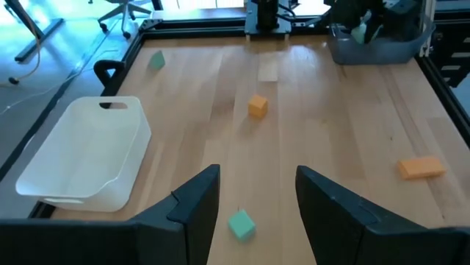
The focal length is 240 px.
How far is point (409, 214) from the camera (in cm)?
35.5
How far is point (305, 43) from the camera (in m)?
0.647
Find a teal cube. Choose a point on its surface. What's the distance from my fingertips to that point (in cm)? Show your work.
Where the fingertips would meet: pixel (259, 176), depth ≈ 11.0 cm
Teal cube: pixel (241, 225), depth ≈ 34.1 cm
Forward = object depth − fingertip depth = 34.1 − 11.0 = 23.1 cm
Right of the fingertips ≈ -0.4 cm
Down from the fingertips ≈ 11.0 cm
Straight-line distance = √(forward² + right² + down²) = √(23.1² + (-0.4)² + 11.0²) = 25.6 cm
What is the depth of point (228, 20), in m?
0.717
